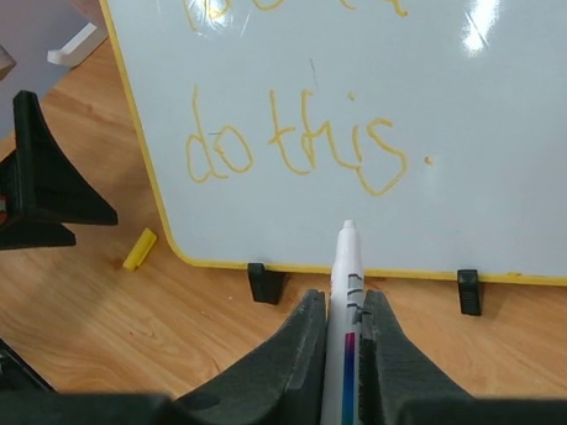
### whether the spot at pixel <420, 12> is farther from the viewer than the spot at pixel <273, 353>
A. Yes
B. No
A

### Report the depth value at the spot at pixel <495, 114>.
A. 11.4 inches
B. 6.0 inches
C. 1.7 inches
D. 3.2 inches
A

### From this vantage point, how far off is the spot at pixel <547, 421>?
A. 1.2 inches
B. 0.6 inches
A

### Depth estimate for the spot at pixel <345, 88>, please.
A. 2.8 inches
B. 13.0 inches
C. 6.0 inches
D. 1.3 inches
B

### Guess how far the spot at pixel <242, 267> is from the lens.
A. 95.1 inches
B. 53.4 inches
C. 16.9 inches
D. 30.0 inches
C

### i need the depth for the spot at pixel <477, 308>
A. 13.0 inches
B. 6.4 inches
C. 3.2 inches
A

